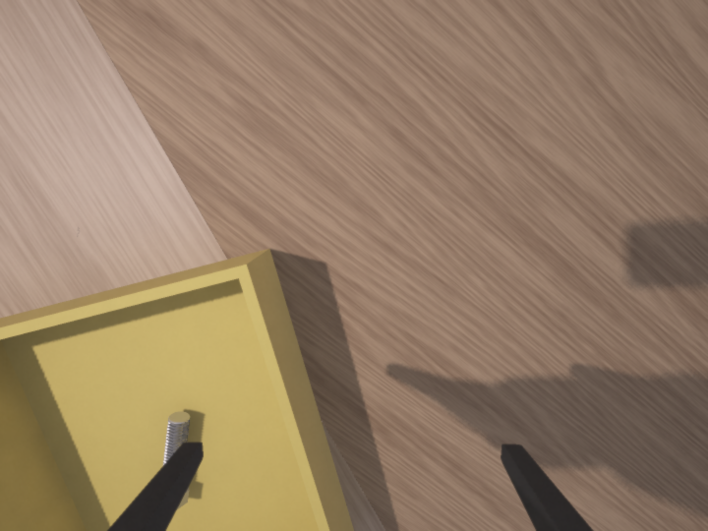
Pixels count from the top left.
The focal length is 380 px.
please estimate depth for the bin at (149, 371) 8.8 inches
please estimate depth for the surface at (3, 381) 8.4 inches
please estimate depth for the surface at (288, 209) 8.4 inches
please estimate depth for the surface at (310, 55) 7.8 inches
